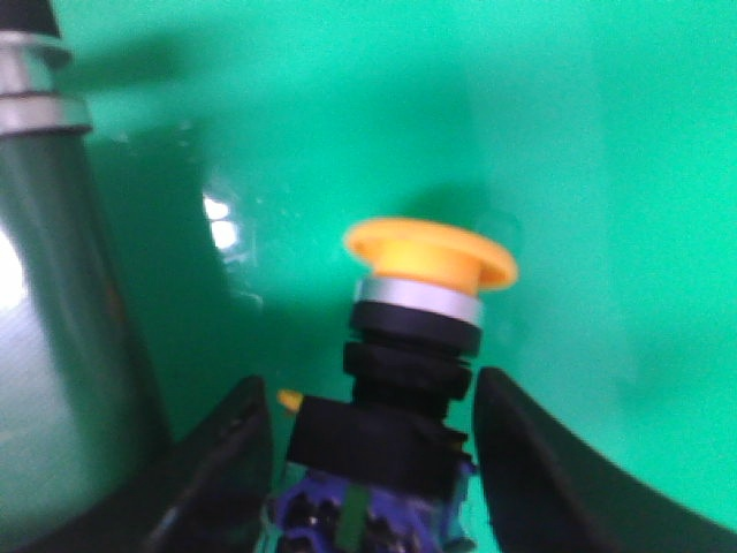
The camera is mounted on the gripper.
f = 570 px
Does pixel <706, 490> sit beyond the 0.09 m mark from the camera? Yes
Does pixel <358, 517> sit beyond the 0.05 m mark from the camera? Yes
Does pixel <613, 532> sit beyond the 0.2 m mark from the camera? No
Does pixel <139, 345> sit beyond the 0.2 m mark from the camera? No
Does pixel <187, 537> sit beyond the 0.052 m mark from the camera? Yes
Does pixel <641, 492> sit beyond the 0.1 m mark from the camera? No
